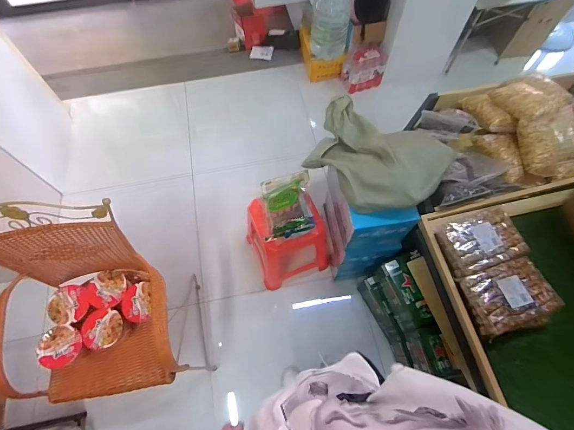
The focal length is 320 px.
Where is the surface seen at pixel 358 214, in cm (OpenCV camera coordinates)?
(24.1, -0.2, 106.0)

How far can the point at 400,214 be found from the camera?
108.6 cm

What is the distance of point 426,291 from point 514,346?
33.5cm

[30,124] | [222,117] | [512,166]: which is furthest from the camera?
[222,117]

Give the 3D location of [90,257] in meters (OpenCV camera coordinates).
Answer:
(-0.633, 0.137, 1.011)

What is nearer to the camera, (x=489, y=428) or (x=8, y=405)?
(x=489, y=428)

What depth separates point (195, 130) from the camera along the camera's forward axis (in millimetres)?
2052

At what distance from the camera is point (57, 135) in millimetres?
1852

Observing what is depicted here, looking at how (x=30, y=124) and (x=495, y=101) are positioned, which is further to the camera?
(x=30, y=124)

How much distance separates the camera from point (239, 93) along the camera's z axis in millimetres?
2236

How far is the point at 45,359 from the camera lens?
989mm

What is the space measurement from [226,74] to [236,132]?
54.8 cm

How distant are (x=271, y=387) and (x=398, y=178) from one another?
3.598 feet

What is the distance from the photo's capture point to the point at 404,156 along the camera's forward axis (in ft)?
3.373

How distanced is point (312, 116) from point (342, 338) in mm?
1423

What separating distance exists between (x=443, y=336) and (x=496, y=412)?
948mm

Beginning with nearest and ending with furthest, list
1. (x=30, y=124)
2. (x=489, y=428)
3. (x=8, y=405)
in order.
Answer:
(x=489, y=428) < (x=8, y=405) < (x=30, y=124)

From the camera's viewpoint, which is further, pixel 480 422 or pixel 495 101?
pixel 495 101

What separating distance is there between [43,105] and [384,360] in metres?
2.257

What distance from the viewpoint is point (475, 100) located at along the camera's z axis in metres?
1.263

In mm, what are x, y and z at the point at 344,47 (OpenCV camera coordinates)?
(375, -1084, 2064)

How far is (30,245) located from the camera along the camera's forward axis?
90.8 centimetres

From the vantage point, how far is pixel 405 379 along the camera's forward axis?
454 millimetres
